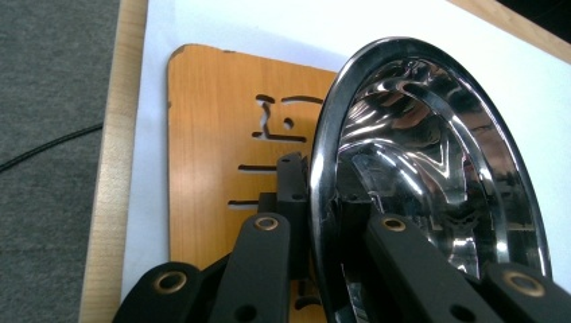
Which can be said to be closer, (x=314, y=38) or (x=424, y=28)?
(x=314, y=38)

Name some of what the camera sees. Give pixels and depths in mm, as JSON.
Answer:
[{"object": "wooden board", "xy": [216, 167], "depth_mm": 119}]

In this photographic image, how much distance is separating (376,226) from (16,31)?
971mm

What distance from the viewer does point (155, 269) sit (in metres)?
0.061

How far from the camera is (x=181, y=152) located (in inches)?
4.50

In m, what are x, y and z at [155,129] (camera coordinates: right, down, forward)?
(-0.052, -0.013, 0.116)

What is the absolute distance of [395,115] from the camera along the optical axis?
6.36 inches

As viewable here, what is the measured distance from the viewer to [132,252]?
0.331 ft

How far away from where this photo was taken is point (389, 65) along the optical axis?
0.388ft

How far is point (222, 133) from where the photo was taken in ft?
0.407

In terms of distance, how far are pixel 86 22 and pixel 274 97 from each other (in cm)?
89.1

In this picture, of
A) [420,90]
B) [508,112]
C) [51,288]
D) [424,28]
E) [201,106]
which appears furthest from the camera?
[51,288]

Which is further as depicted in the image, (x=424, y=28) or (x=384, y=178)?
(x=424, y=28)

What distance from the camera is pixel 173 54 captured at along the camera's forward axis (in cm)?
12.5

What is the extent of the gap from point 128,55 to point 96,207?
72 mm

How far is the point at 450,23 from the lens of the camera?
263 millimetres

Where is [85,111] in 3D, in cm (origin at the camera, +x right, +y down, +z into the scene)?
(-49.2, -12.5, 71.2)

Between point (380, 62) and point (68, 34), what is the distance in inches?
36.20
